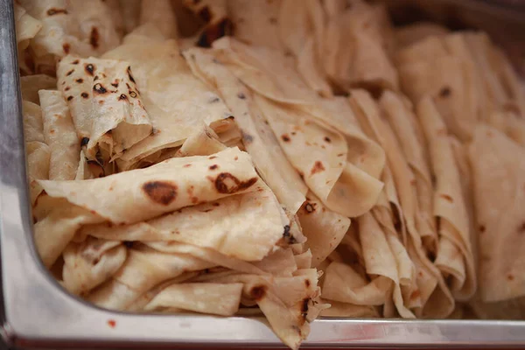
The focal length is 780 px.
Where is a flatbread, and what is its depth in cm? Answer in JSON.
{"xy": [449, 206], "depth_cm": 59.3}
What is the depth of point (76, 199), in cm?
45.1
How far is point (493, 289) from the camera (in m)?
0.591
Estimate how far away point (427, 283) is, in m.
0.563
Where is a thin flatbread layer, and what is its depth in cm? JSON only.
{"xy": [161, 186], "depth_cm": 46.0}
